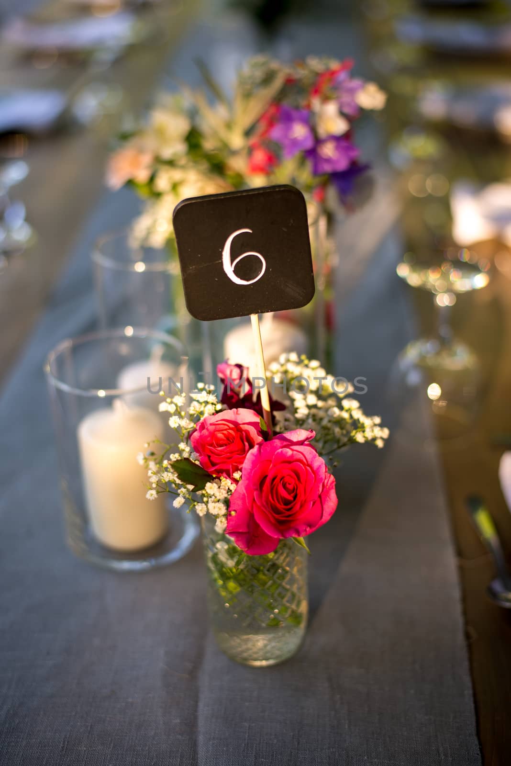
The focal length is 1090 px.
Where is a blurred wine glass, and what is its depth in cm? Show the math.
Position in the image: (441, 349)
Opposite edges: (438, 436), (449, 248)
Apparent span = sqrt((449 - 438)^2 + (436 - 248)^2) = 188 px
Physical span: about 18.4 cm
Distance from the camera = focal length * physical span / apparent span = 1090 * 18.4 / 188 = 106.7 cm
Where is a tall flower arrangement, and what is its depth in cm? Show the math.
Position in the image: (246, 139)
Opposite edges: (106, 180), (384, 97)
Apparent span = sqrt((384 - 106)^2 + (180 - 97)^2) = 290 px
Physical span: about 25.5 cm
Distance from the camera = focal length * physical span / apparent span = 1090 * 25.5 / 290 = 95.8 cm
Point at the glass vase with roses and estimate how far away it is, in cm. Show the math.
Position in the image: (259, 493)
Opposite edges: (246, 663), (271, 365)
Apparent span = sqrt((271 - 246)^2 + (663 - 365)^2) = 299 px
Physical span: about 20.0 cm
Distance from the camera = focal length * physical span / apparent span = 1090 * 20.0 / 299 = 72.9 cm
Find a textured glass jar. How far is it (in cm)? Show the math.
Position in the image: (255, 599)
Opposite edges: (211, 516), (278, 662)
Apparent span = sqrt((278 - 211)^2 + (662 - 516)^2) = 161 px
Physical span: about 11.1 cm
Distance from the camera = focal length * physical span / apparent span = 1090 * 11.1 / 161 = 75.1 cm
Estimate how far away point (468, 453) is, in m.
1.01
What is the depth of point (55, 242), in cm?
142.0
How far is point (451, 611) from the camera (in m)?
0.83
